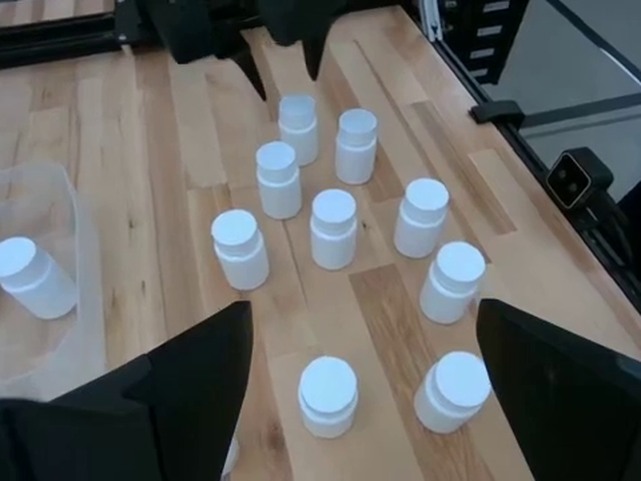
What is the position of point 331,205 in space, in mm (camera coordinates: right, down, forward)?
(9, -29, 354)

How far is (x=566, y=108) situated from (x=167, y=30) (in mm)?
1904

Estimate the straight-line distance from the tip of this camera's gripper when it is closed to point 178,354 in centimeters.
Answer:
5.1

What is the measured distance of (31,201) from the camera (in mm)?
433

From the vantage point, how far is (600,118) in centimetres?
175.7

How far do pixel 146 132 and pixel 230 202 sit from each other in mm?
156

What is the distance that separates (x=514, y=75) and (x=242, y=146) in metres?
1.84

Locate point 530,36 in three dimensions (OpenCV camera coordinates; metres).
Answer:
(1.043, -1.011, 2.116)

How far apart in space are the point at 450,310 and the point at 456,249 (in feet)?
0.18

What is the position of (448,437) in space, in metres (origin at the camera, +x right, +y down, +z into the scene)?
(0.094, 0.146, 0.315)

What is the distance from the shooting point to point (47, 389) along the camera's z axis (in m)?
0.33

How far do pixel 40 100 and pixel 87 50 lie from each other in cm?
10.6

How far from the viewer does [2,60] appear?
0.59 metres

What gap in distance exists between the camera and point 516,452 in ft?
1.01

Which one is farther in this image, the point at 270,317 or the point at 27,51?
the point at 27,51

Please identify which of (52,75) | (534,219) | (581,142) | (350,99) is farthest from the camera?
(581,142)

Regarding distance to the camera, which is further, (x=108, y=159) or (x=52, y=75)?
(x=52, y=75)

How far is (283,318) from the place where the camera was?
373 mm

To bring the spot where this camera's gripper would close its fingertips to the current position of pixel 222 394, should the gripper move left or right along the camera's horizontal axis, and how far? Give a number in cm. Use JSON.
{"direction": "left", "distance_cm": 3.1}

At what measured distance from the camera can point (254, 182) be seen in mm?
466

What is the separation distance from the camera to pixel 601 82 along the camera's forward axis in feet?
6.22

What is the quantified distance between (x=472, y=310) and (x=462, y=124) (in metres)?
0.25

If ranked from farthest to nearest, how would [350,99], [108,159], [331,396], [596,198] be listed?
[350,99] > [108,159] > [596,198] > [331,396]

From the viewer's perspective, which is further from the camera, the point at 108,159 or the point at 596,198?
the point at 108,159

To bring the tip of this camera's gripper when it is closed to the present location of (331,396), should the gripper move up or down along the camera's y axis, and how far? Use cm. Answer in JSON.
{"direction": "down", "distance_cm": 7.6}

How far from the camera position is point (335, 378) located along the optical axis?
0.27 meters

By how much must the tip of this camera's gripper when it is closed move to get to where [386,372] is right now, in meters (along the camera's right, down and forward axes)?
(0.040, 0.085, 0.235)
